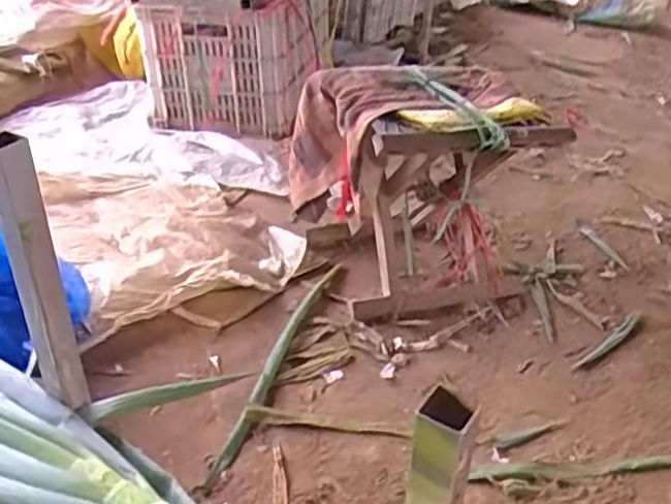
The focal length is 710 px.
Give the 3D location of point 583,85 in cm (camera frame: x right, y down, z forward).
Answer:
(74.9, -50.3, 213.6)

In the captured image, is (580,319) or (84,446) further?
(580,319)

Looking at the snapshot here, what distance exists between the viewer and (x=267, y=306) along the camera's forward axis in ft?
3.787

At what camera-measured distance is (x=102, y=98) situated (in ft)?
5.637

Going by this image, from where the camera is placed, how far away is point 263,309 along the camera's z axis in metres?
1.149

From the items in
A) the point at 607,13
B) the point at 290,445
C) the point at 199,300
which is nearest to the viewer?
the point at 290,445

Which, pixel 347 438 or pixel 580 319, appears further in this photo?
pixel 580 319

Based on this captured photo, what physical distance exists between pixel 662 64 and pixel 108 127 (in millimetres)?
1749

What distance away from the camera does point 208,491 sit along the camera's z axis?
840mm

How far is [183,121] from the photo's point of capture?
1.725 meters

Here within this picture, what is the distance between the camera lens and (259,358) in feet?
3.343

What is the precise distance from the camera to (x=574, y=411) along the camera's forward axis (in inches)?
38.89

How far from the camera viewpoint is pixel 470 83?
1163mm

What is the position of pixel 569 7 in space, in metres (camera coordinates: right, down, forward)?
(0.866, -0.904, 2.621)

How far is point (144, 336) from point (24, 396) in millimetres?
444

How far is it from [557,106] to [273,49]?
888 mm

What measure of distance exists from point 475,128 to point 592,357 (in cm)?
39.7

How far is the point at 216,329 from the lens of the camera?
1092 millimetres

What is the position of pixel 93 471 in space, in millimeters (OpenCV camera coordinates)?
(-185, 168, 541)

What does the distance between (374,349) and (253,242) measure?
31.1cm

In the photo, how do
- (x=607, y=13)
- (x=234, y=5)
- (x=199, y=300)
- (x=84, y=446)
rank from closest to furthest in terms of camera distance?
(x=84, y=446) → (x=199, y=300) → (x=234, y=5) → (x=607, y=13)

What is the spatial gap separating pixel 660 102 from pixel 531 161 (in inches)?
24.78

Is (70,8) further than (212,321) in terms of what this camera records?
Yes
